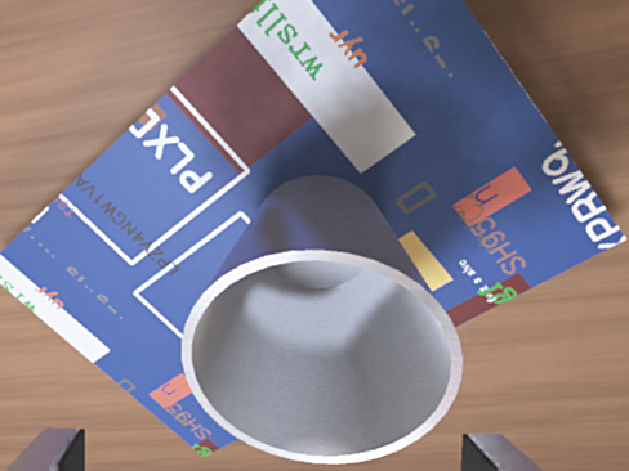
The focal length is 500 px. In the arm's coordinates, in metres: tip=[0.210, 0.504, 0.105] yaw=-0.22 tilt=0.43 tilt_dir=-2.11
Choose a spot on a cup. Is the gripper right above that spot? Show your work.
Cup: at (321, 332)
Spot straight below the gripper: (294, 243)
Error right in the image ≈ 0.014 m
Error up in the image ≈ -0.026 m
Image right, in the arm's axes = (cos(yaw), sin(yaw)) = (cos(-0.22), sin(-0.22)) = (0.976, -0.218)
Image up, in the arm's axes = (-sin(yaw), cos(yaw)) = (0.218, 0.976)
Move = error right * image right + error up * image up = 0.014 * (0.976, -0.218) + (-0.026) * (0.218, 0.976) = (0.008, -0.028) m
Target = tip + move = (0.210, 0.504) + (0.008, -0.028) = (0.218, 0.476) m
Length of the move = sqrt(0.008^2 + (-0.028)^2) = 0.029 m
Lined up (within 0.02 m)? 0.029 >= 0.02, so no
